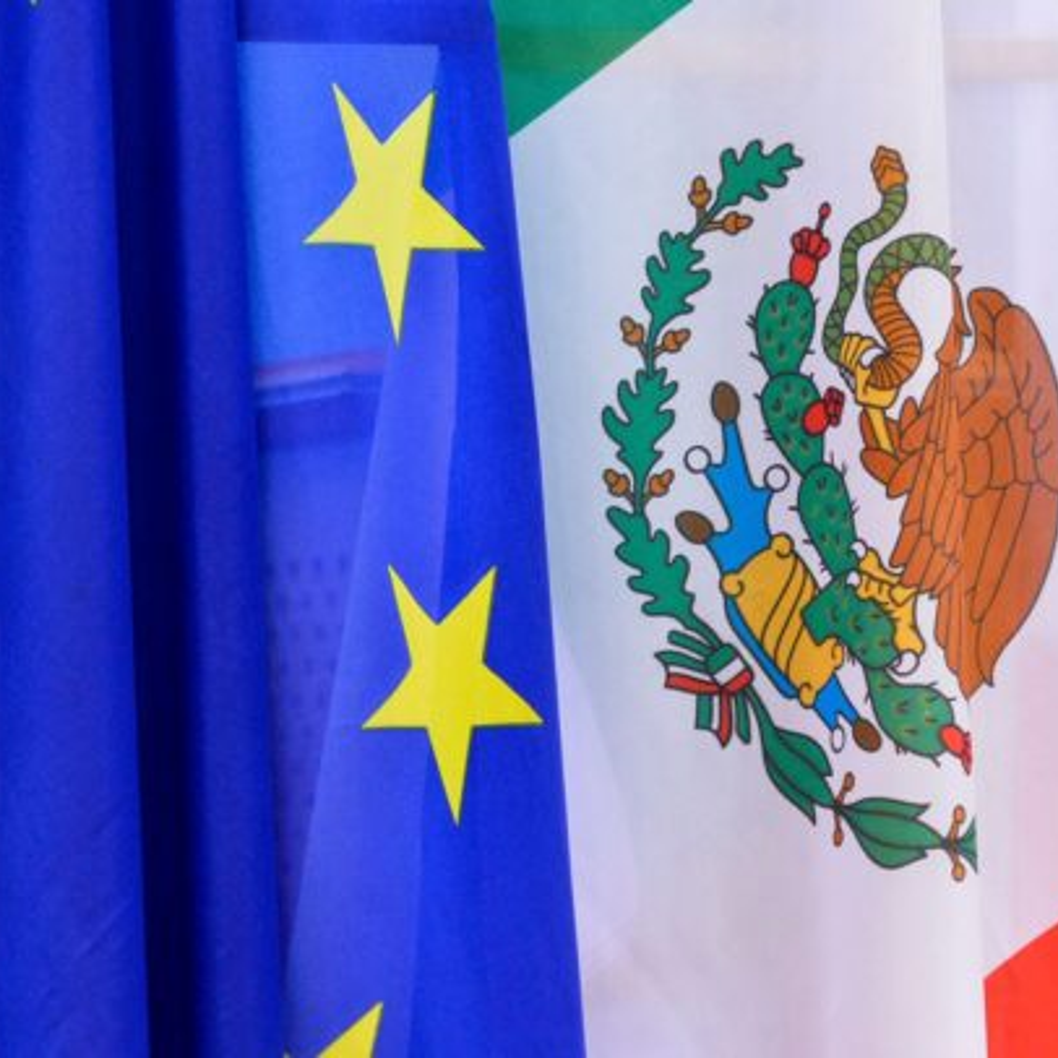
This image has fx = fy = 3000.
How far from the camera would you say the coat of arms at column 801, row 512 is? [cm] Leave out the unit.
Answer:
126.2
